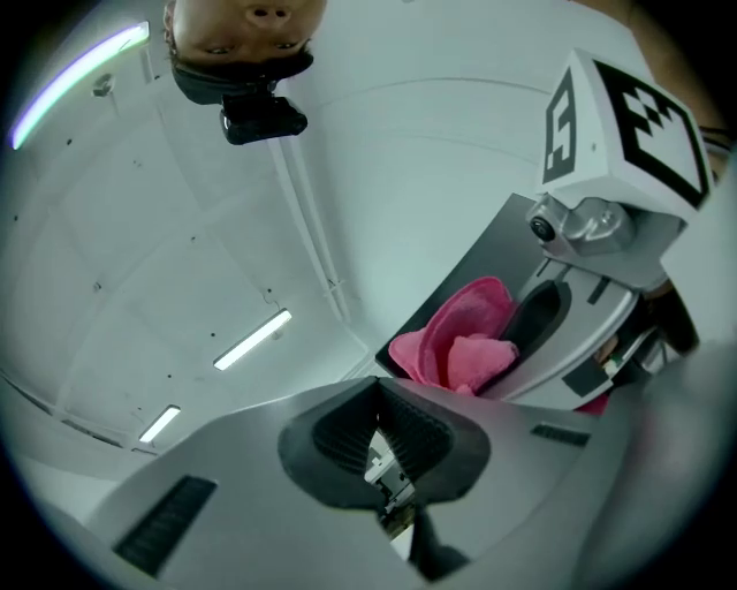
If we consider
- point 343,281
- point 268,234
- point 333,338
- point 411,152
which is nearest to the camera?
point 411,152

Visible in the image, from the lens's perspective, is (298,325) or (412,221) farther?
(298,325)

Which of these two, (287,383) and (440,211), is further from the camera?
(287,383)

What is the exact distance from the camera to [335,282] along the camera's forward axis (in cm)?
230.3

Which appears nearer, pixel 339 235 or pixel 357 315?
pixel 339 235

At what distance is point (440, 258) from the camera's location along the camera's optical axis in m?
1.24

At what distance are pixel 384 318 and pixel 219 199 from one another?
2552 mm

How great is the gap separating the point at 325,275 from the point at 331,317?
1.12m

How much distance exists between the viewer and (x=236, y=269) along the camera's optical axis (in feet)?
5.58

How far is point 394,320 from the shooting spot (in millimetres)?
2494

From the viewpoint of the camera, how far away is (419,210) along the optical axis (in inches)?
43.21

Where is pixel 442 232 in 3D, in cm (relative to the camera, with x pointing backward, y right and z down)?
(-108.1, 47.7, -41.4)

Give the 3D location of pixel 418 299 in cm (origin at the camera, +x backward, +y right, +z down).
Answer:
(-175.8, 48.6, 5.3)

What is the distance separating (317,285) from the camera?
267.9cm

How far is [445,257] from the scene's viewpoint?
3.939 feet

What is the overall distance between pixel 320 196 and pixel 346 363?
2796 millimetres

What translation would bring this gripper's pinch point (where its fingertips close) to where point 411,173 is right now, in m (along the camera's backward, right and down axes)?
(-0.835, 0.243, -0.807)

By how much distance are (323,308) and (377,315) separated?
941mm

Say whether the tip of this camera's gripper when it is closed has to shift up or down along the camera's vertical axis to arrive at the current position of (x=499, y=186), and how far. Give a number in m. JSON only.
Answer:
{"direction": "up", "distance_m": 0.575}

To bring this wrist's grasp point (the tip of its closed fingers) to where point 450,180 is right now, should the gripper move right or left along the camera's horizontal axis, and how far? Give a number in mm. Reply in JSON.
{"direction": "right", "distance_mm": 429}

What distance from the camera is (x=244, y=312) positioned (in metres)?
2.00

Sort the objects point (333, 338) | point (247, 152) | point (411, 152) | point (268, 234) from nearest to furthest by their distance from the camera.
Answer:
point (411, 152) < point (247, 152) < point (268, 234) < point (333, 338)

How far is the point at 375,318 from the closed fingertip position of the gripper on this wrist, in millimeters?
2831

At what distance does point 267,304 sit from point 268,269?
53.7cm

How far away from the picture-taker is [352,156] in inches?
45.18

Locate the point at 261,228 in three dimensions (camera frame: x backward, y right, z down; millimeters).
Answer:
(-1705, -1233, -736)

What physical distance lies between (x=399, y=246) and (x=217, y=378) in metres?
2.95
